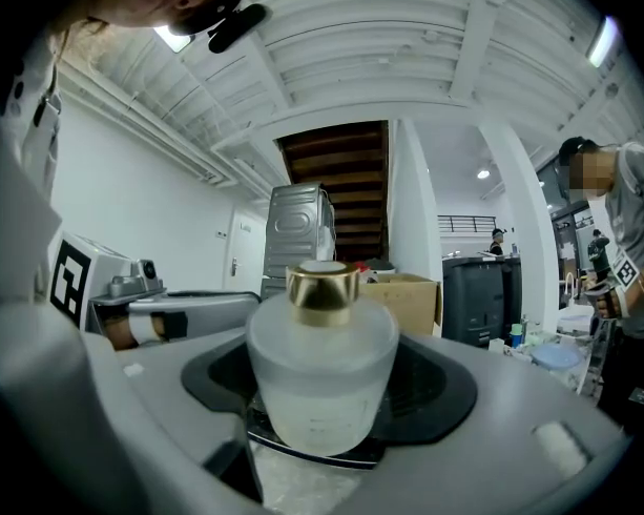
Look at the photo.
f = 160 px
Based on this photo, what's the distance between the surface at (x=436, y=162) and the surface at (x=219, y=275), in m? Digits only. 6.50
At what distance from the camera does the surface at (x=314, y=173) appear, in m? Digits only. 1.94
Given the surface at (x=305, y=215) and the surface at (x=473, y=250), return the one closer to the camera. surface at (x=305, y=215)
